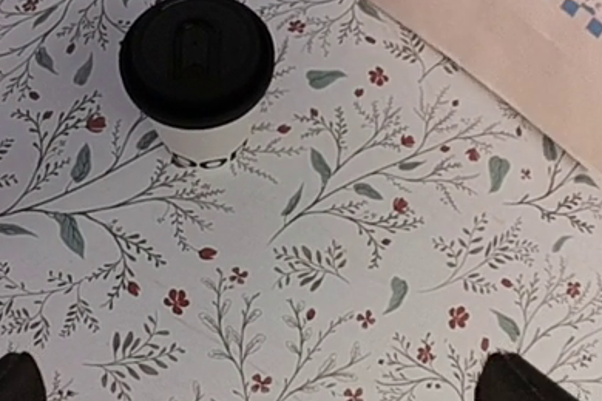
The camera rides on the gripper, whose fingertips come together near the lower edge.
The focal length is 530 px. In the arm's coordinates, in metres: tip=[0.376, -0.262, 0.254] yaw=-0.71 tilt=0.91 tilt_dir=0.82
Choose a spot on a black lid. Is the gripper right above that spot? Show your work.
Black lid: at (196, 57)
Where the gripper would land: (242, 375)
Error right in the image ~ -0.028 m
Error up in the image ~ 0.165 m
Image right, in the arm's axes = (cos(yaw), sin(yaw)) = (cos(-0.71), sin(-0.71)) = (0.758, -0.652)
Image up, in the arm's axes = (-sin(yaw), cos(yaw)) = (0.652, 0.758)
Move = error right * image right + error up * image up = -0.028 * (0.758, -0.652) + 0.165 * (0.652, 0.758) = (0.086, 0.143) m
Goal = tip + move = (0.376, -0.262) + (0.086, 0.143) = (0.462, -0.119) m
Distance to move = sqrt(0.086**2 + 0.143**2) = 0.167 m
Lined up (within 0.02 m)? 0.167 >= 0.02, so no
